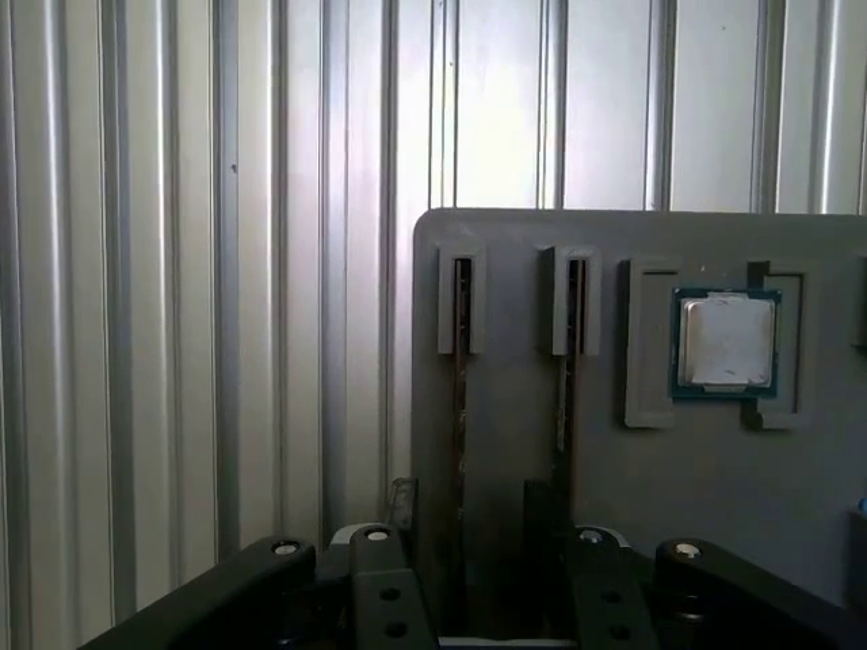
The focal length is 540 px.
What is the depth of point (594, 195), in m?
0.190
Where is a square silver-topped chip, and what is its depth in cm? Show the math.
Pixel: (726, 328)
Edge pixels: (724, 391), (729, 292)
Apparent span = √((729 − 724)² + (391 − 292)²) = 99 px
True span ≈ 3.3 cm
Distance = focal length × true span ÷ apparent span = 540 × 3.3 ÷ 99 = 18.0 cm
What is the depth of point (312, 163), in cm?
19.0
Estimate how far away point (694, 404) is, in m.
0.190
